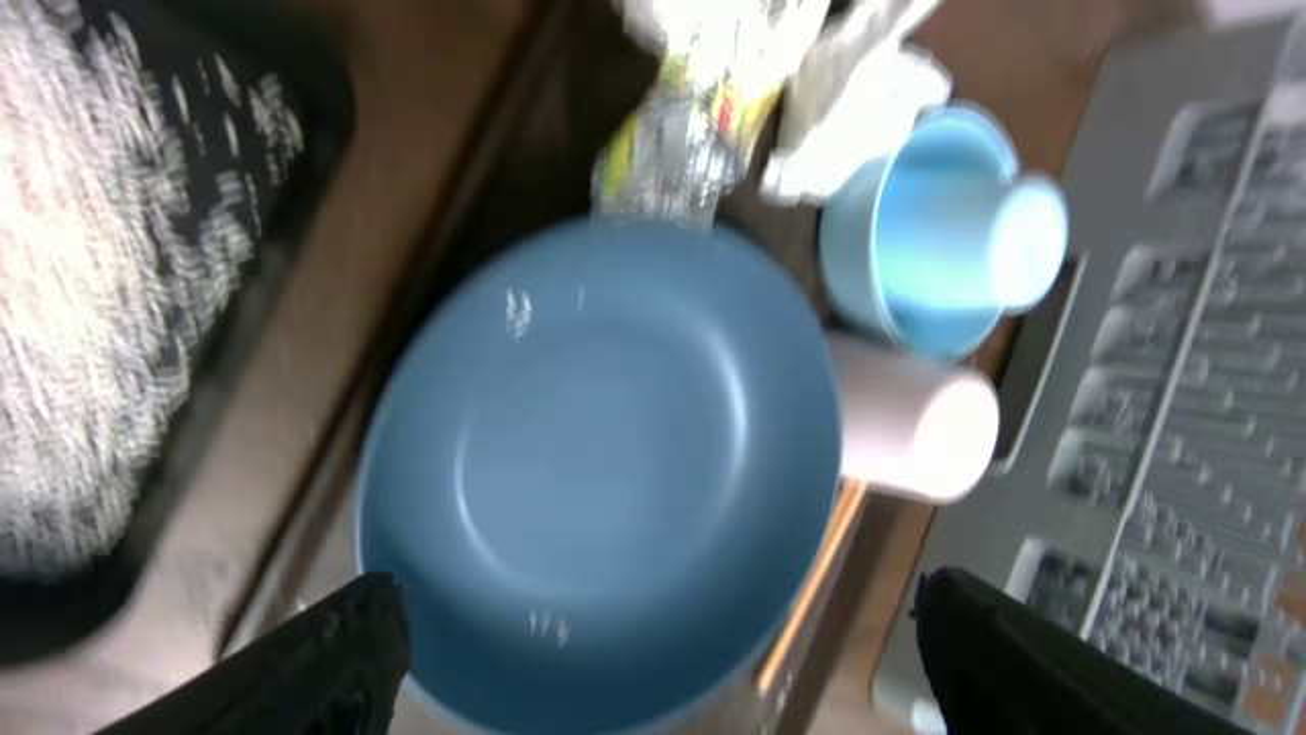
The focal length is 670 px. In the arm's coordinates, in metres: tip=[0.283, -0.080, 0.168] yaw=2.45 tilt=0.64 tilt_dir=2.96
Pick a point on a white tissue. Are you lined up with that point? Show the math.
White tissue: at (868, 82)
Where the gripper would land if lowered straight down: (402, 404)
Offset right in the picture ≈ 0.181 m
Offset up in the picture ≈ 0.124 m
Picture right, in the arm's axes = (cos(yaw), sin(yaw)) = (cos(2.45), sin(2.45)) = (-0.770, 0.638)
Picture up, in the arm's axes = (-sin(yaw), cos(yaw)) = (-0.638, -0.770)
Move = offset right · picture right + offset up · picture up = 0.181 · (-0.770, 0.638) + 0.124 · (-0.638, -0.770) = (-0.218, 0.020) m
New position = tip + move = (0.283, -0.080) + (-0.218, 0.020) = (0.065, -0.060) m
Distance to move = √((-0.218)² + 0.020²) = 0.219 m
Lined up (within 0.02 m)? 0.219 ≥ 0.02, so no
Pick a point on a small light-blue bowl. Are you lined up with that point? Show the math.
Small light-blue bowl: at (960, 139)
Where the gripper would land if lowered straight down: (402, 404)
Offset right in the picture ≈ 0.261 m
Offset up in the picture ≈ 0.111 m
Picture right, in the arm's axes = (cos(yaw), sin(yaw)) = (cos(2.45), sin(2.45)) = (-0.770, 0.638)
Picture up, in the arm's axes = (-sin(yaw), cos(yaw)) = (-0.638, -0.770)
Move = offset right · picture right + offset up · picture up = 0.261 · (-0.770, 0.638) + 0.111 · (-0.638, -0.770) = (-0.272, 0.081) m
New position = tip + move = (0.283, -0.080) + (-0.272, 0.081) = (0.011, 0.001) m
Distance to move = √((-0.272)² + 0.081²) = 0.284 m
Lined up (within 0.02 m)? 0.284 ≥ 0.02, so no
